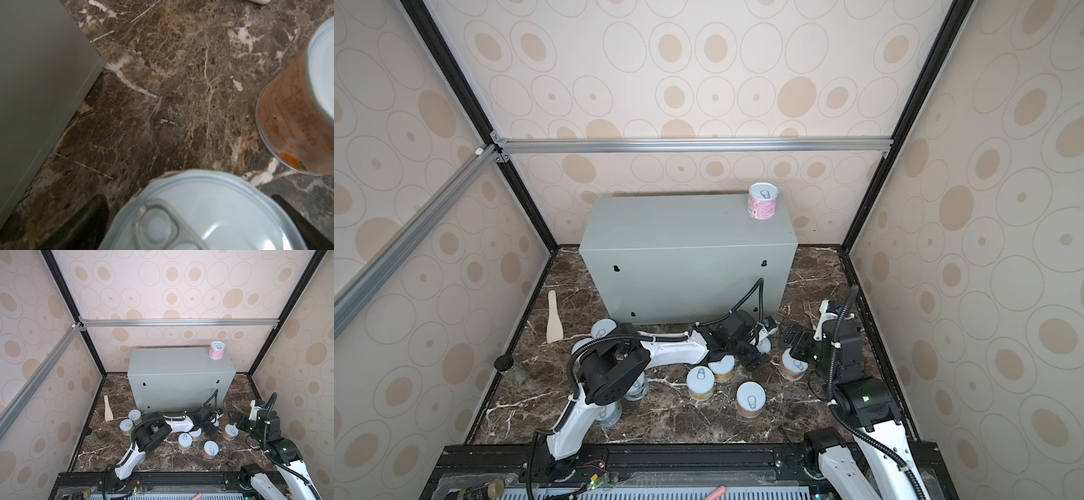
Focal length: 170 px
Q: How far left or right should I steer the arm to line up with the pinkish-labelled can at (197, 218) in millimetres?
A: right: 4 mm
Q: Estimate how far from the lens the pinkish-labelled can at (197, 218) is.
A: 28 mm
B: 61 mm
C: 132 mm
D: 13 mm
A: B
